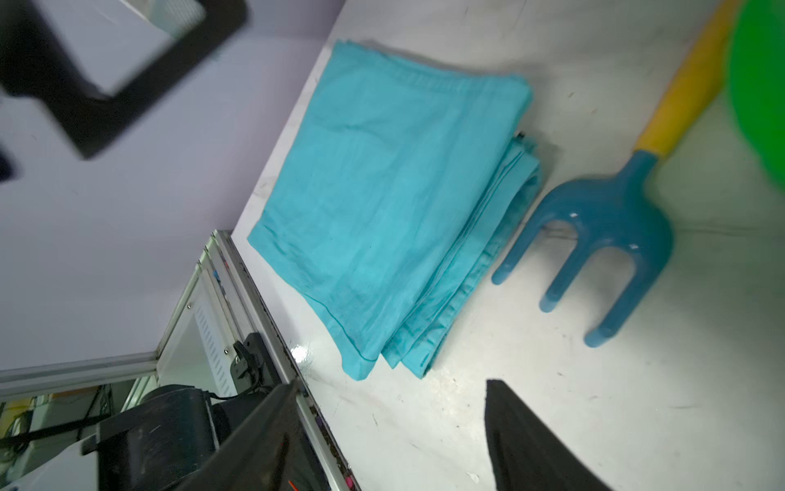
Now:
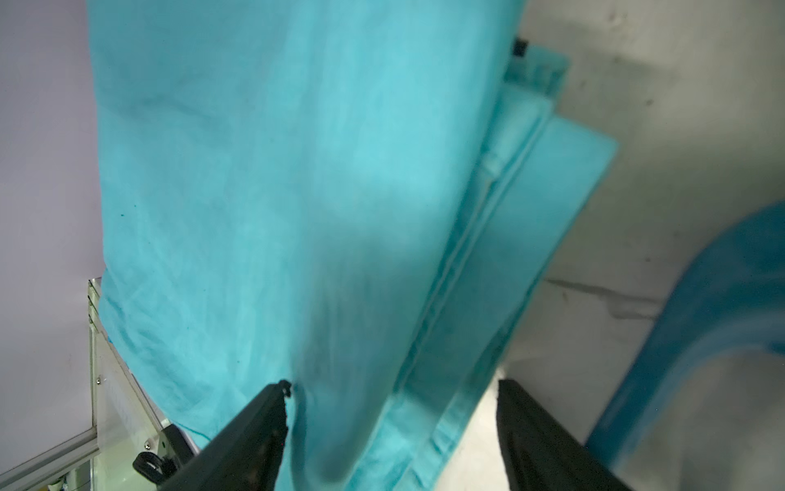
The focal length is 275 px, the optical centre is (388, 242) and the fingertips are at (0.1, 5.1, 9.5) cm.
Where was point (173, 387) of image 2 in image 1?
[306, 275]
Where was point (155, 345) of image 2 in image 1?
[298, 252]
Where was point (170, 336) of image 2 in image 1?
[310, 247]
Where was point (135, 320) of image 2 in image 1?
[288, 237]
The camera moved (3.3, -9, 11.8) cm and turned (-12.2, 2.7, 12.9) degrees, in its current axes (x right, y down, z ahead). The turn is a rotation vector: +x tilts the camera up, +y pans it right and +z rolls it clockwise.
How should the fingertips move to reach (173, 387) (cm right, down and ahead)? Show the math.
In image 1: (306, 275)
Lens distortion: small
With the camera's turn undone = (306, 275) rotated by (12.2, -2.7, -12.9) degrees = (296, 236)
Shift in y = 236 - 387 = -151 px
Pixels from centre = 236 - 242 = -6 px
Depth = (focal length * move down - pixels from centre * move ahead) / shift = (275 * (-9) - (-6) * 11.8) / (-151) = (-2475 - (-70.8)) / (-151) = -2404.2 / (-151) = 15.9 cm
Right of the camera ~ -12.4 cm
Down from the camera ~ 7.9 cm
From the fingertips = (right, down, depth) - fingertips = (-12.4, 7.9, 15.9) - (0.1, 5.1, 9.5) = (-12.5, 2.8, 6.4) cm
Between the fingers? no
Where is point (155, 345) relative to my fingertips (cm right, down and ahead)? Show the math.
In image 1: (298, 252)
Lens distortion: small
With the camera's turn undone = (298, 252) rotated by (12.2, -2.7, -12.9) degrees = (281, 215)
Shift in y = 215 - 345 = -130 px
Pixels from centre = 215 - 242 = -27 px
Depth = (focal length * move down - pixels from centre * move ahead) / shift = (275 * (-9) - (-27) * 11.8) / (-130) = (-2475 - (-318.6)) / (-130) = -2156.4 / (-130) = 16.6 cm
Right of the camera ~ -14.0 cm
Down from the camera ~ 5.8 cm
From the fingertips = (right, down, depth) - fingertips = (-14.0, 5.8, 16.6) - (0.1, 5.1, 9.5) = (-14.1, 0.7, 7.1) cm
Between the fingers? no
